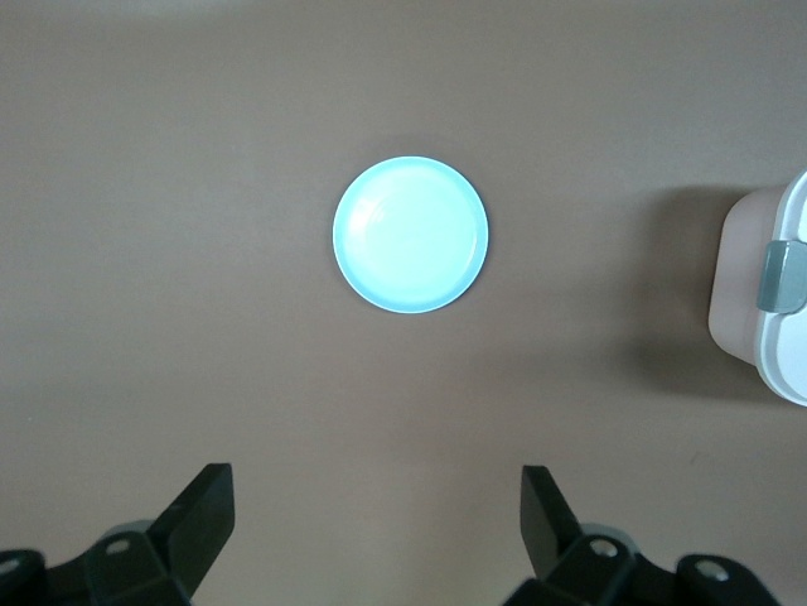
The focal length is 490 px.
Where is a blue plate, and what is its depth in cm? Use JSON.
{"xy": [410, 221], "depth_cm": 59.0}
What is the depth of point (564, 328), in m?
0.61
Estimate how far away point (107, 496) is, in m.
0.67
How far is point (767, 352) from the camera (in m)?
0.45
